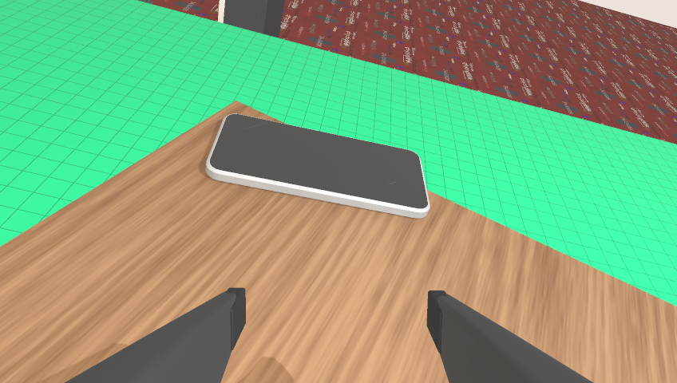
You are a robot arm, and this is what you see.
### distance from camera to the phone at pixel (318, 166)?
313 millimeters

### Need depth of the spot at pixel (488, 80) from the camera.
2298 millimeters

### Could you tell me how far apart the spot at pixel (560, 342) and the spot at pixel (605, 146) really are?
274 millimeters

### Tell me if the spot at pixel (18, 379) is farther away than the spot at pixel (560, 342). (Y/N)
N

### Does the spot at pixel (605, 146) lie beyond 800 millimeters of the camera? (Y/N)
N

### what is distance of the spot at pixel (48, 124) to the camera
297 millimeters

